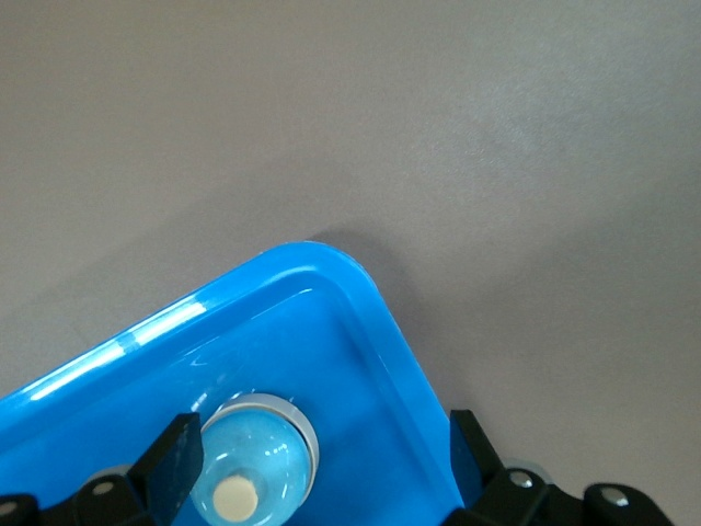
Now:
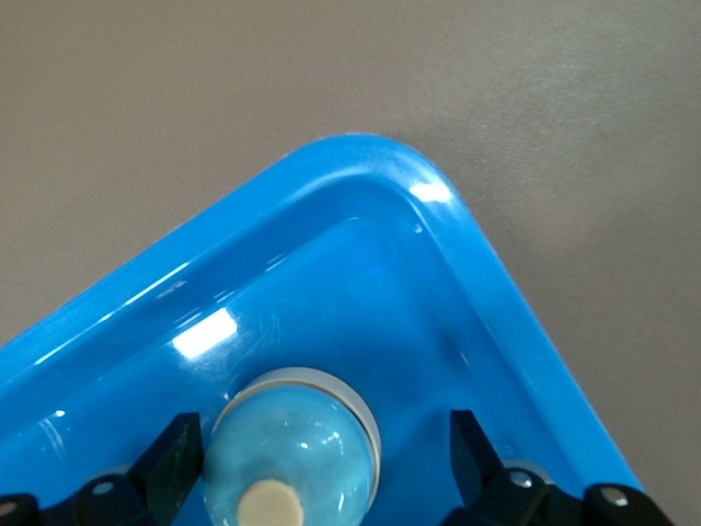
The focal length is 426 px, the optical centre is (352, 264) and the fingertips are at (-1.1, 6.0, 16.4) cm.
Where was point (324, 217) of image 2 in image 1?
[286, 291]
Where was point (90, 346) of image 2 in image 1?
[110, 374]
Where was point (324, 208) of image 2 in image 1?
[286, 287]
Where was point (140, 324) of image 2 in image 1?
[148, 358]
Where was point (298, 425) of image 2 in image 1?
[258, 438]
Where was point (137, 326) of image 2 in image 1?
[146, 359]
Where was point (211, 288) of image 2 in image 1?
[203, 334]
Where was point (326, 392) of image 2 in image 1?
[279, 414]
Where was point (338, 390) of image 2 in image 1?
[288, 411]
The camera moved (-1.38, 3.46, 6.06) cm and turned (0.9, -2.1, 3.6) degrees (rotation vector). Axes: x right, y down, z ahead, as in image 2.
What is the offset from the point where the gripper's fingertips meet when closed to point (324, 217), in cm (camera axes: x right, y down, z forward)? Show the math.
In image 1: (286, 291)
Lens distortion: small
Without the rotation = (286, 291) rotated by (-0.9, 2.1, -3.6) degrees = (304, 301)
Parallax in y = 301 - 217 = 84 px
Pixels from centre = 301 - 264 = 37 px
Depth = (focal length * move down - pixels from centre * move ahead) / parallax = (426 * 3.46 - 37 * 6.06) / 84 = (1473.96 - 224.22) / 84 = 1249.74 / 84 = 14.9 cm
Right of the camera = (x - centre x) * depth / focal length = (324 - 352) * 14.9 / 426 = -1.0 cm
Down from the camera = (y - centre y) * depth / focal length = (217 - 264) * 14.9 / 426 = -1.6 cm
Offset = (right, down, depth) - fingertips = (-1.0, -1.6, 14.9) - (-1.1, 6.0, 16.4) = (0.1, -7.6, -1.5) cm
Between the fingers? no
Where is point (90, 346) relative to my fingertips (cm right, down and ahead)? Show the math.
In image 1: (110, 374)
Lens distortion: small
Without the rotation = (110, 374) rotated by (-0.9, 2.1, -3.6) degrees = (137, 393)
Parallax in x = 137 - 90 = 47 px
Pixels from centre = 137 - 352 = -215 px
Depth = (focal length * move right - pixels from centre * move ahead) / parallax = (426 * (-1.38) - (-215) * 6.06) / 47 = (-587.88 - (-1302.9)) / 47 = 715.02 / 47 = 15.2 cm
Right of the camera = (x - centre x) * depth / focal length = (90 - 352) * 15.2 / 426 = -9.3 cm
Down from the camera = (y - centre y) * depth / focal length = (346 - 264) * 15.2 / 426 = 2.9 cm
Offset = (right, down, depth) - fingertips = (-9.3, 2.9, 15.2) - (-1.1, 6.0, 16.4) = (-8.2, -3.1, -1.2) cm
Between the fingers? no
